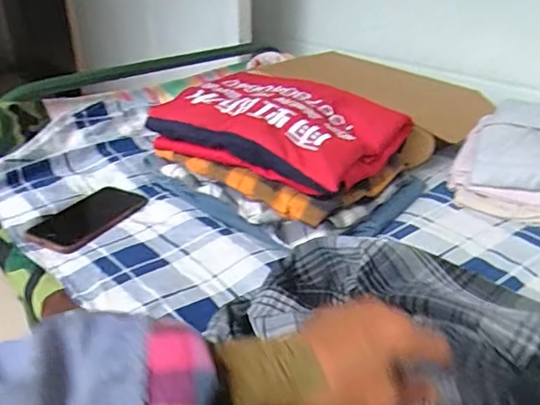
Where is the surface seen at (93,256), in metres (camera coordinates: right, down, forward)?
(-0.221, 0.067, 0.643)

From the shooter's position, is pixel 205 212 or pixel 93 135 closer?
pixel 205 212

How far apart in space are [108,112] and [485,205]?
69.2 centimetres

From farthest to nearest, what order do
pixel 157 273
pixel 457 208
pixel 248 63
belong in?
1. pixel 248 63
2. pixel 457 208
3. pixel 157 273

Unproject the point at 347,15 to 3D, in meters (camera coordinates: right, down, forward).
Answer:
(0.211, -0.513, 1.377)

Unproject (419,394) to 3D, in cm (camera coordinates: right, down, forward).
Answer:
(10.4, 13.3, 35.6)

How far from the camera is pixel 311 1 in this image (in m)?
1.334

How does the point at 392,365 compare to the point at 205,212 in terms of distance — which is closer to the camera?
the point at 392,365

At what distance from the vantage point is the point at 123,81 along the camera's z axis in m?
1.041

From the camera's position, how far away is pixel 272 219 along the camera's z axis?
66.7 cm

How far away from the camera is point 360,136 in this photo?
725mm

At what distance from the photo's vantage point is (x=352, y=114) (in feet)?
2.588

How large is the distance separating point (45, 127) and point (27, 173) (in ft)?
0.401

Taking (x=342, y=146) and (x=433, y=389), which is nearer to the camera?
(x=433, y=389)

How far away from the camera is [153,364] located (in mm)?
292

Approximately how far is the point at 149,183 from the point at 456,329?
54.3 centimetres

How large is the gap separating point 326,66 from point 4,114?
0.680 metres

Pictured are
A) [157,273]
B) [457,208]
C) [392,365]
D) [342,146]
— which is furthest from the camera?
[457,208]

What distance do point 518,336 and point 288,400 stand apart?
203 mm

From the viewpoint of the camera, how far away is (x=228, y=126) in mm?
699

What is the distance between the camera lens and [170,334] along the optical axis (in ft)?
1.007

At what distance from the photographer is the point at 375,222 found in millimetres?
708

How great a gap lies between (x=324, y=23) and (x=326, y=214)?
0.918 meters
